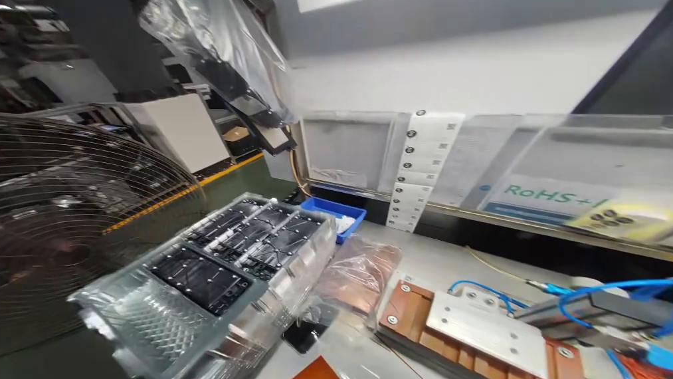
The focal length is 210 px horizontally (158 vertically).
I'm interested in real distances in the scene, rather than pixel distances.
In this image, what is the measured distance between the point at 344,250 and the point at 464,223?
3.999 feet

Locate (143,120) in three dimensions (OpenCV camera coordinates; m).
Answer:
(-1.679, -0.809, 1.688)

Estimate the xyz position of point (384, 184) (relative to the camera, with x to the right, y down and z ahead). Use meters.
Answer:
(0.135, -0.017, 0.651)

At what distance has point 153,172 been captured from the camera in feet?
6.224

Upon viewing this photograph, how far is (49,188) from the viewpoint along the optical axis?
1.495m

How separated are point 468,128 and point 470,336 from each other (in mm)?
514

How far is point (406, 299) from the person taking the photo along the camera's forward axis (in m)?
0.466

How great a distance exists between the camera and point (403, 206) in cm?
67.3

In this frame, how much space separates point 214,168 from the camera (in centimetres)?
255.2

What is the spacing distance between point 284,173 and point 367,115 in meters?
0.430

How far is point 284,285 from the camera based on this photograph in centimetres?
38.8

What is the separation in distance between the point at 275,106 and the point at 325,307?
1.996ft

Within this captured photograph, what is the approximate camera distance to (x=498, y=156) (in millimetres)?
486

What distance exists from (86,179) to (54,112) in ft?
2.787

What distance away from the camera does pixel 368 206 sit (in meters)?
2.228

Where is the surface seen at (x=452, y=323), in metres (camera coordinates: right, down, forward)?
(0.217, 0.338, 0.403)

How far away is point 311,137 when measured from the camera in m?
0.644

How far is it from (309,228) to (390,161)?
0.316 meters

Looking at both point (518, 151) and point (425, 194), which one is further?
point (425, 194)
